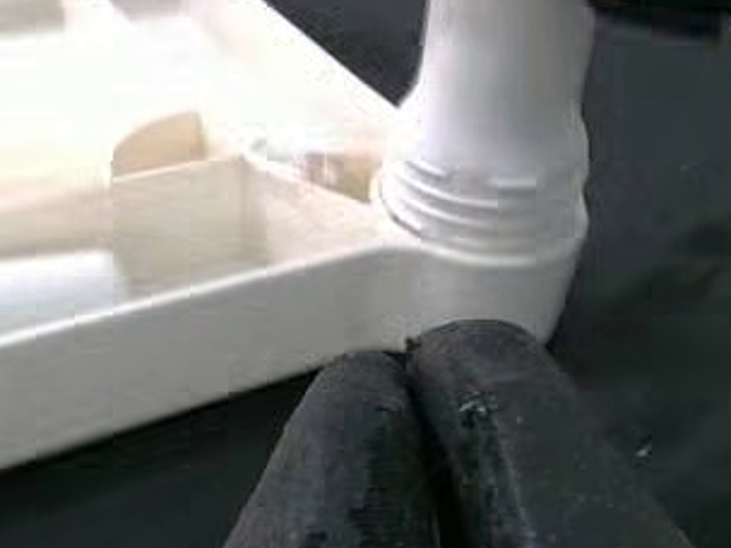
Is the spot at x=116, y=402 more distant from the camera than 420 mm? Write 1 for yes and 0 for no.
0
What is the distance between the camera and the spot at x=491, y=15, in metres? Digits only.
0.208
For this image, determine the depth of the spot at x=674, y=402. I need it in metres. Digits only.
0.263
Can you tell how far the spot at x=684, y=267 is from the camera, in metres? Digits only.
0.319
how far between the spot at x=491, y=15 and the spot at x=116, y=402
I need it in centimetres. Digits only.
12.0
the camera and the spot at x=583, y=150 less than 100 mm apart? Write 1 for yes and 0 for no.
0
